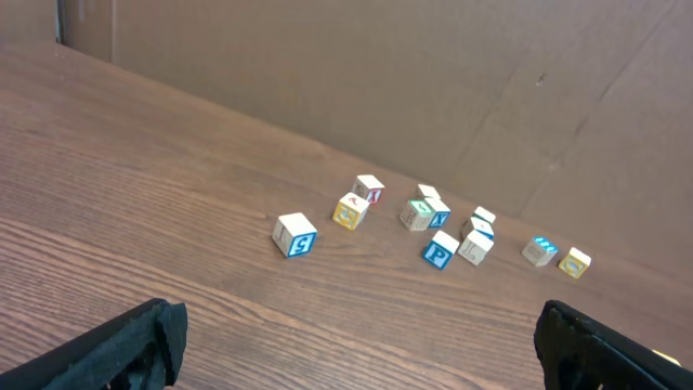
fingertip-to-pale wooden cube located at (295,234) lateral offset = left 0.05 metres
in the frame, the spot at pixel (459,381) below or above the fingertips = below
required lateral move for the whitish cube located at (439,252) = right
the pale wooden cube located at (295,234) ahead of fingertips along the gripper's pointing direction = 0.22 metres
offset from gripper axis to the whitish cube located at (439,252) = right 0.11 metres, down 0.18 metres
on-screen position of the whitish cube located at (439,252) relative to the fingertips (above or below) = above
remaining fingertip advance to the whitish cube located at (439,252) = 0.28 metres
